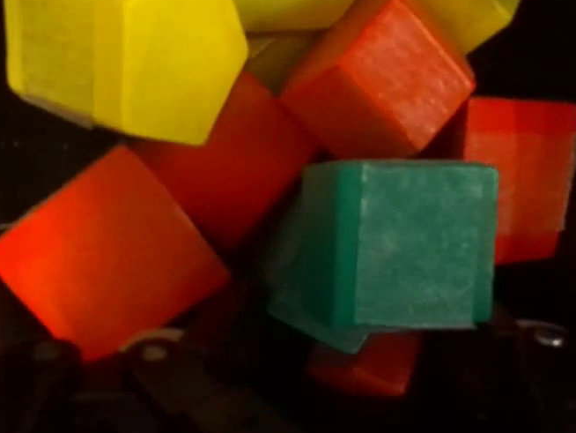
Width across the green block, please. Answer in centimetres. 3.8 centimeters
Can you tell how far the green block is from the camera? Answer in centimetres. 11.9 centimeters
